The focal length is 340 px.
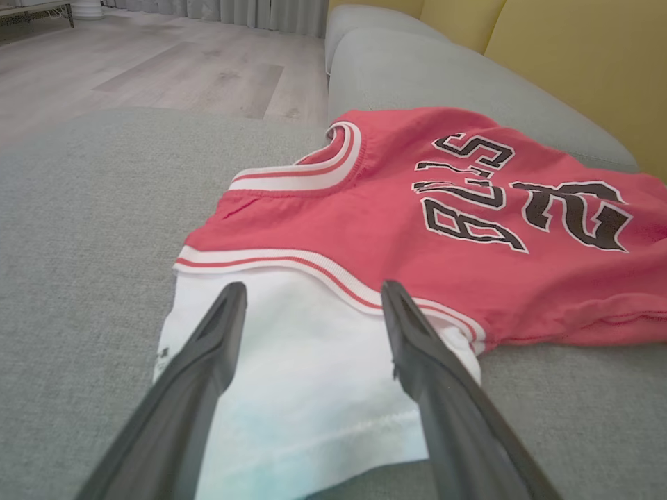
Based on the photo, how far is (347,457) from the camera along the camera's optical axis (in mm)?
118

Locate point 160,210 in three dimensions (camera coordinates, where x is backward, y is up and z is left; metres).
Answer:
(-0.215, 0.026, 0.112)

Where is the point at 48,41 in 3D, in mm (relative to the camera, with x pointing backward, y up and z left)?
(-1821, 1203, 1628)

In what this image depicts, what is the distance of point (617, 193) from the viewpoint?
272 mm

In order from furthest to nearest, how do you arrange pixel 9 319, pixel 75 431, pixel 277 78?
pixel 277 78, pixel 9 319, pixel 75 431

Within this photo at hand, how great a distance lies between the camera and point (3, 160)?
0.826ft

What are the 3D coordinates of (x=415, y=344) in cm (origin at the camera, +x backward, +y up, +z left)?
(-8.2, -2.3, -2.0)

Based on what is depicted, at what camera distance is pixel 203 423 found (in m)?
0.069

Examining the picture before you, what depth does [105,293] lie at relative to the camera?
6.24 inches

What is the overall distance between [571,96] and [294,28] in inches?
115.55

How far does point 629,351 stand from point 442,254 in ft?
0.362

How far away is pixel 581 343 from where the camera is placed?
17.8cm

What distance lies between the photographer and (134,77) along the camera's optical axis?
1.567m

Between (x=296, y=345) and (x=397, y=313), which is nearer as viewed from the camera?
(x=397, y=313)

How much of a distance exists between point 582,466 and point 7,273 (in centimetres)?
28.3

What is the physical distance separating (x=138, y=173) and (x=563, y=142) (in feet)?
2.323

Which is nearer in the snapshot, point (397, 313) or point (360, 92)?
point (397, 313)

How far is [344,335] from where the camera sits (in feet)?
0.507

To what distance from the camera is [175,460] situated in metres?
0.057

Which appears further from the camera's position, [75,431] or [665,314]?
[665,314]

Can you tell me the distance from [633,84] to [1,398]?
1104 mm

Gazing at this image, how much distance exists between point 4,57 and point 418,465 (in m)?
2.396

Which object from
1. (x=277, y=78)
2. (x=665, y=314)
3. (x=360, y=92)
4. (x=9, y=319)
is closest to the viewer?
(x=9, y=319)
